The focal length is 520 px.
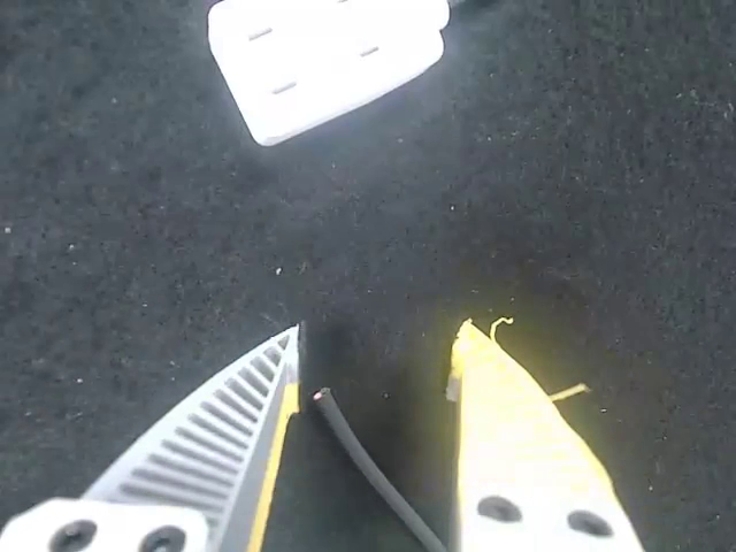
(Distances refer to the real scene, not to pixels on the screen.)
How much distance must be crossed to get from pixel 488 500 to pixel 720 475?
0.152 m

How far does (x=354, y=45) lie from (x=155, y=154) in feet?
0.182

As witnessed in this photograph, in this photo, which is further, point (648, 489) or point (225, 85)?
point (648, 489)

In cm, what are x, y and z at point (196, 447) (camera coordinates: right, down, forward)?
(-2.7, 3.0, 8.9)

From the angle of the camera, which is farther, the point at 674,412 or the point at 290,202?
the point at 674,412

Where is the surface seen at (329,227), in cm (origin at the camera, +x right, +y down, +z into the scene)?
(-0.7, -1.1, 14.1)

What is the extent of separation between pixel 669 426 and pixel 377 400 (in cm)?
10.1

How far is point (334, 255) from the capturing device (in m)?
0.142

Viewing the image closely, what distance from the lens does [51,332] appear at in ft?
0.422

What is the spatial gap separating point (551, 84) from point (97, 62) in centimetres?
12.2

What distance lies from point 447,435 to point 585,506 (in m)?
0.079

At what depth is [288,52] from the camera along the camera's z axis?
0.398ft

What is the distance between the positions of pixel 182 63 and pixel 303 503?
0.395ft

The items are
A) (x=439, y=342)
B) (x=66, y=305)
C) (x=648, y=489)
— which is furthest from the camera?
(x=648, y=489)

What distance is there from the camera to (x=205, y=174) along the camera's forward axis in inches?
5.25

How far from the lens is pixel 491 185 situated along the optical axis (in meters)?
0.151

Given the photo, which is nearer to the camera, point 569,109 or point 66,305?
point 66,305

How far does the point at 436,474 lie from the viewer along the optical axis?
0.503 ft

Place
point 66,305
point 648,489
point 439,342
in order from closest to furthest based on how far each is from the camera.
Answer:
point 66,305, point 439,342, point 648,489

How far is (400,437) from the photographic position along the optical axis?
0.150 metres

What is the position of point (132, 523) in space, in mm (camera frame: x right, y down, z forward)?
(-29, 33, 69)

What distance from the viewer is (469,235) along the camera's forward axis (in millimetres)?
151

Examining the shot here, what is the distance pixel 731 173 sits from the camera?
0.169 meters
